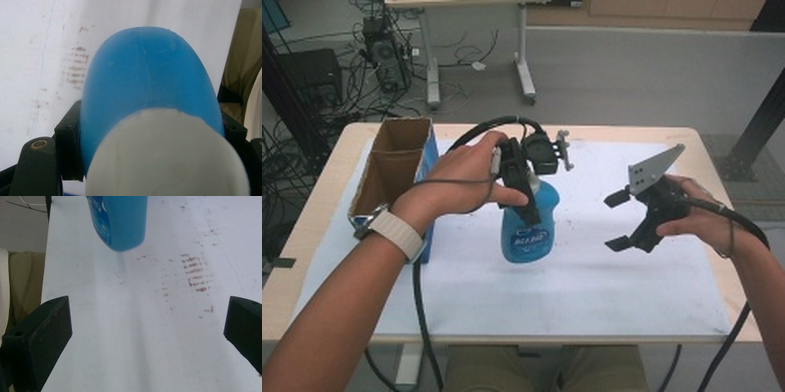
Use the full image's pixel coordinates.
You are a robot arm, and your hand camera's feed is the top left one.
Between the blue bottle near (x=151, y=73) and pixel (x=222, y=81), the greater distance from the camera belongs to pixel (x=222, y=81).
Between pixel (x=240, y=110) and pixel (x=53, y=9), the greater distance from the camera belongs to pixel (x=240, y=110).
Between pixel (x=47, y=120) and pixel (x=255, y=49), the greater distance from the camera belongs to pixel (x=255, y=49).
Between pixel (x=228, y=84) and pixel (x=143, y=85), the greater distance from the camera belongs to pixel (x=228, y=84).
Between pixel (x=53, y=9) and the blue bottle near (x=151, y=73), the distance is 28.8 cm.
